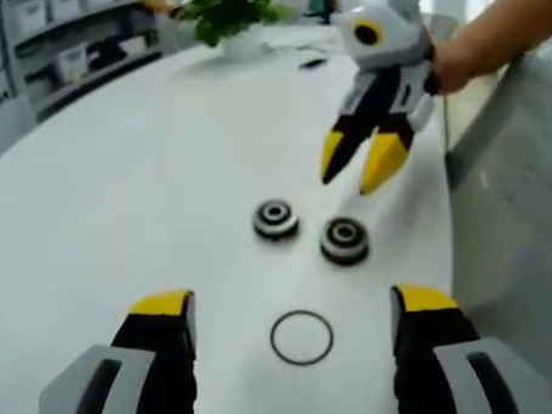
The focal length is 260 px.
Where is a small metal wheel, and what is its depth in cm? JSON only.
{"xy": [275, 220], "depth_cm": 22.3}
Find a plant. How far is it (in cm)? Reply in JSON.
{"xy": [224, 11], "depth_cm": 67.5}
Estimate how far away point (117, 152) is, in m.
0.383
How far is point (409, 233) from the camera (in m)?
0.222
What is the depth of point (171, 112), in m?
0.493
